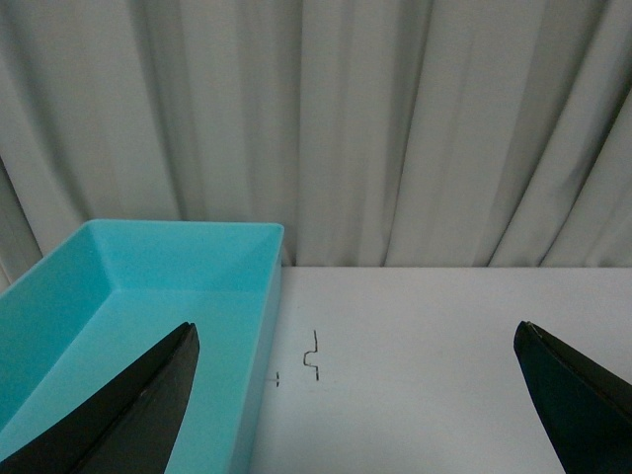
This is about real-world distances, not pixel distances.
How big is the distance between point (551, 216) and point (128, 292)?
0.567m

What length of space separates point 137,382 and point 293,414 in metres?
0.324

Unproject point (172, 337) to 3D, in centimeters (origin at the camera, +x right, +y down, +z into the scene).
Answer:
(-3.3, 2.2, 9.0)

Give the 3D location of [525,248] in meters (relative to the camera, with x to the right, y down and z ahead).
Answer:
(0.298, 0.008, 0.555)

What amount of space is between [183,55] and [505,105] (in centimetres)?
35.1

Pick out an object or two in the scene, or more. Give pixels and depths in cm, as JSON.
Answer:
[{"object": "turquoise bin", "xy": [127, 297], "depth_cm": 50.4}, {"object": "drawn squiggle", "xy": [317, 372], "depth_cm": 41.1}]

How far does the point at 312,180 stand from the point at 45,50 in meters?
0.314

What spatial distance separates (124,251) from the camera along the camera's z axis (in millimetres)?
484

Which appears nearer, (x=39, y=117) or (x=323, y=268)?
(x=39, y=117)

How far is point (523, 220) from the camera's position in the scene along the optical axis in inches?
20.56

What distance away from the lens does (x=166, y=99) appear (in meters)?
0.444

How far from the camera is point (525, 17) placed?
0.383 meters

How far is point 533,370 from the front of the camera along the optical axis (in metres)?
0.093

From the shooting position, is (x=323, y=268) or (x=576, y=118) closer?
(x=576, y=118)

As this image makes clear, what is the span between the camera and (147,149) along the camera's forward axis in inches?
17.91

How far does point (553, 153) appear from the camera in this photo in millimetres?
464

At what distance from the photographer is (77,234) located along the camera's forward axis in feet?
1.478
